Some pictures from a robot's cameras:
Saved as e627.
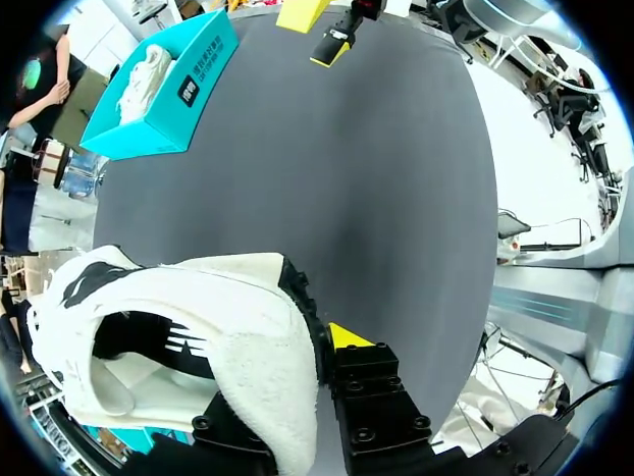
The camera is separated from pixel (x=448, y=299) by 0.329 meters.
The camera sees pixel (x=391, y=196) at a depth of 0.343 meters.
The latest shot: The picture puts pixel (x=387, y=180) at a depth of 0.345 meters.
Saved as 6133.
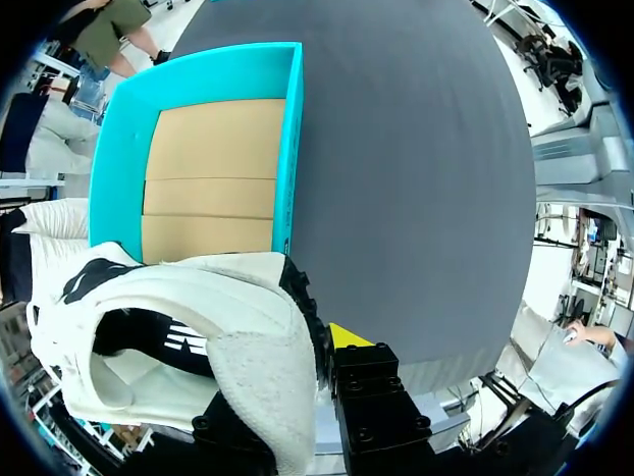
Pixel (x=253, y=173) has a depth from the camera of 0.315 meters.
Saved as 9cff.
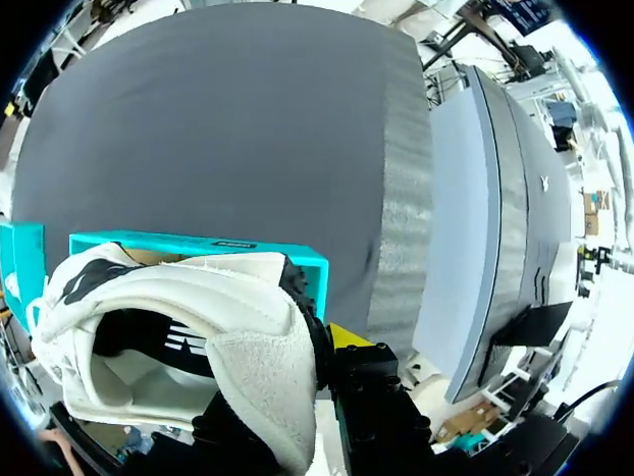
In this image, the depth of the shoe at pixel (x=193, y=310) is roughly 0.065 meters.
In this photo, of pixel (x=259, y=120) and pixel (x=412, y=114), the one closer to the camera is pixel (x=259, y=120).
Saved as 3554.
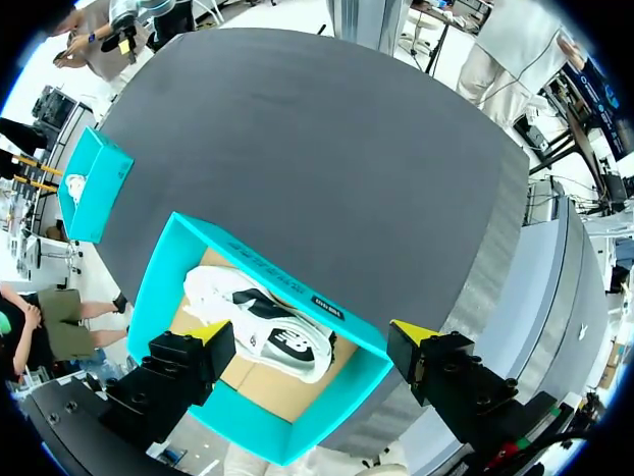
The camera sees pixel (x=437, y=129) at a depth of 0.405 meters.
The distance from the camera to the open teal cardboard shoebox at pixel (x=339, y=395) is 0.278 meters.
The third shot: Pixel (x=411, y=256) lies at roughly 0.394 meters from the camera.
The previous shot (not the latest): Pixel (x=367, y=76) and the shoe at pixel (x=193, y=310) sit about 0.503 meters from each other.
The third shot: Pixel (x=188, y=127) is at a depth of 0.302 meters.
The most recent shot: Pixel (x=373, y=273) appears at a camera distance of 0.378 meters.
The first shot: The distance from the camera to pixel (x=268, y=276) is 0.113 meters.
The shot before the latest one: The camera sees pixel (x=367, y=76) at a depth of 0.362 meters.
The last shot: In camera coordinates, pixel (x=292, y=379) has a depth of 0.358 meters.
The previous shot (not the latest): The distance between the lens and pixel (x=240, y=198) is 0.329 meters.
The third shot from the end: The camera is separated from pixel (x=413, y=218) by 0.344 meters.
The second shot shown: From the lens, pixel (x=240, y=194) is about 0.318 meters away.
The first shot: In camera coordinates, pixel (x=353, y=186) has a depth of 0.345 meters.
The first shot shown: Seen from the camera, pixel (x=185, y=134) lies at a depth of 0.330 meters.
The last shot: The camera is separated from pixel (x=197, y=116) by 0.447 meters.
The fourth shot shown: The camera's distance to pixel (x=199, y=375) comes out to 0.064 meters.
